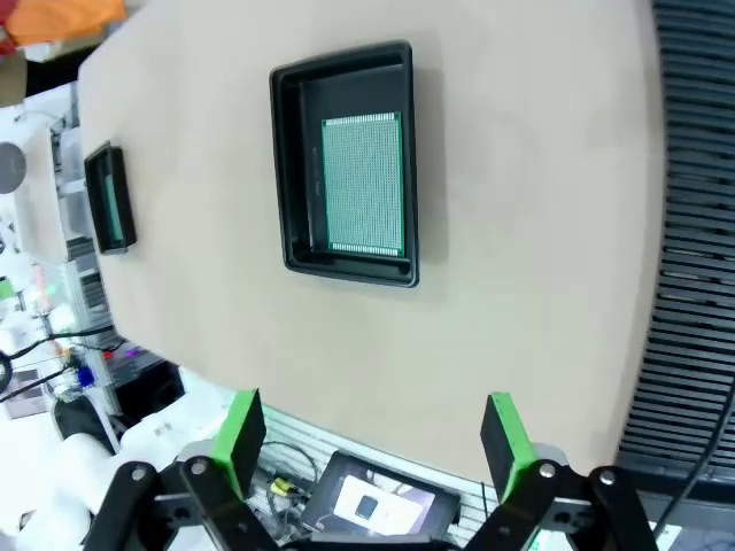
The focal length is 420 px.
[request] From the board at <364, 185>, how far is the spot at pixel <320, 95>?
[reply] 93 millimeters.
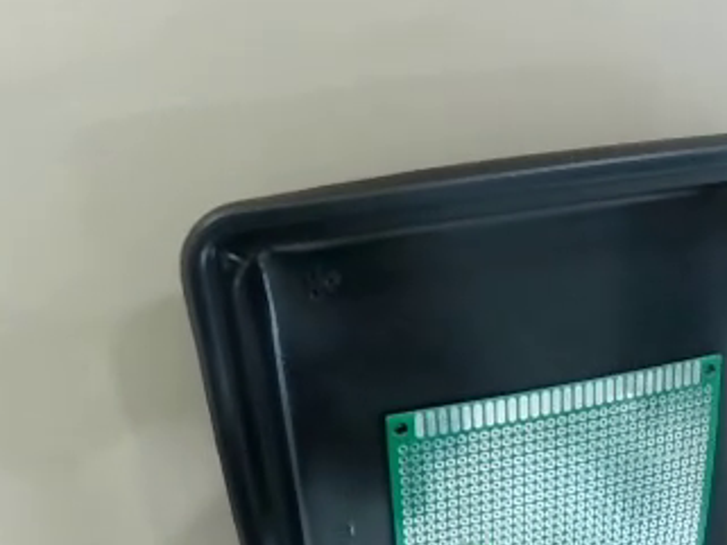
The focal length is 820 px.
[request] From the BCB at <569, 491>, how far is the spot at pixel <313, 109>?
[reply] 102 millimeters.
